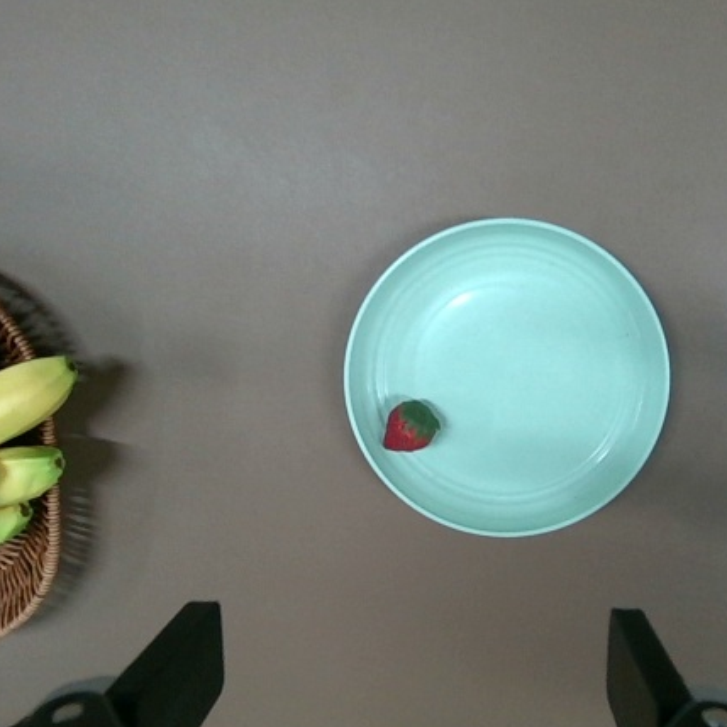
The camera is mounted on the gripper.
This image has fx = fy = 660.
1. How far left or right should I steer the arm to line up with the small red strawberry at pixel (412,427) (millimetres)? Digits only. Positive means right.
-18
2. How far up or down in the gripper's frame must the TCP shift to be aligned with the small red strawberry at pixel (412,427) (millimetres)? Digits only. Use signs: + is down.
-22
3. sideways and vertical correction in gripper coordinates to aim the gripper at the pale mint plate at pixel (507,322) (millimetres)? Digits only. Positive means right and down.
(41, -87)
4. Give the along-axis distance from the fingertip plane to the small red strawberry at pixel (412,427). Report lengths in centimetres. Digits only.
24.7
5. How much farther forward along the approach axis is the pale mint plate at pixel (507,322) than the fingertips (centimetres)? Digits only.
25.6
